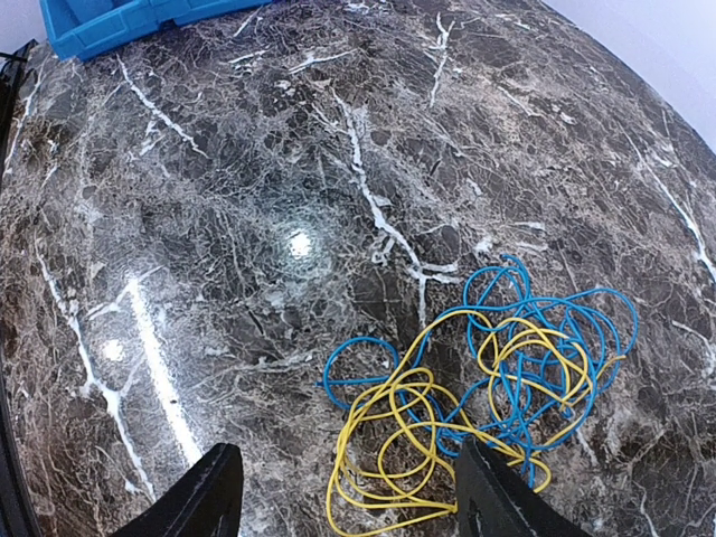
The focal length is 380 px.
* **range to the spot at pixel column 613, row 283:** 223 millimeters
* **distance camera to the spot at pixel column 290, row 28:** 357 millimeters
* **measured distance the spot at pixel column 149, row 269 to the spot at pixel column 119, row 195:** 85 millimeters
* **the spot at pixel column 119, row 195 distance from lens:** 279 millimeters
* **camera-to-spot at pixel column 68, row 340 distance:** 229 millimeters
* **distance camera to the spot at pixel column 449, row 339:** 217 millimeters
